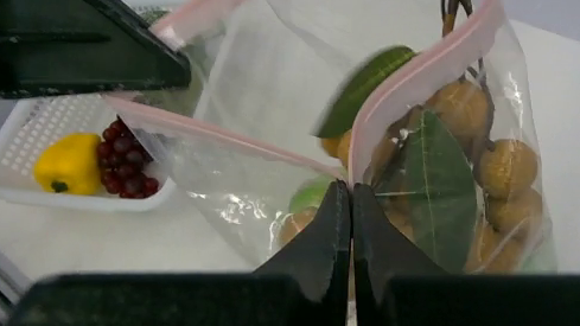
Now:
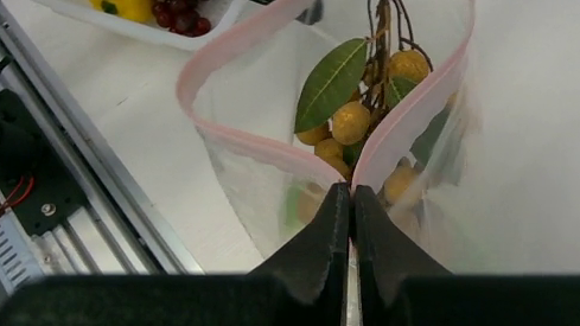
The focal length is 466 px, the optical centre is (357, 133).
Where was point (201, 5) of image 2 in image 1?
[146, 166]
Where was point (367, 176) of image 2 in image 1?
moved
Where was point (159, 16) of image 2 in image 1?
[108, 184]
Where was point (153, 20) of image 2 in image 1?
[103, 190]
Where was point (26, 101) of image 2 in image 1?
out of view
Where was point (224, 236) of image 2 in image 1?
out of view
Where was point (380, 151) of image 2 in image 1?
moved
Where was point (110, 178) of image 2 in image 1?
out of view
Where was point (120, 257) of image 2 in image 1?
out of view
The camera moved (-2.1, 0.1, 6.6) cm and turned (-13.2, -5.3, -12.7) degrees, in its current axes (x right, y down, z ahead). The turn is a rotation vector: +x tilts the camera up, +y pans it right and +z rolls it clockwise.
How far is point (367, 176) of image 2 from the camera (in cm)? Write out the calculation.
Match in image 1: it moved, so can't triangulate
Estimated depth ~ 15.9 cm
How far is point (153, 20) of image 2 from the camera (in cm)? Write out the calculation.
Match in image 1: (103, 190)
Lens distortion: small
With the camera's turn undone = (103, 190) rotated by (13.2, 5.3, 12.7) degrees = (159, 32)
Shift in y = 32 - 20 = 12 px
Pixels from centre = 32 - 133 = -101 px
Depth = (focal length * move down - pixels from centre * move ahead) / shift = (466 * 0.1 - (-101) * 6.6) / 12 = (46.6 - (-666.6)) / 12 = 713.2 / 12 = 59.4 cm
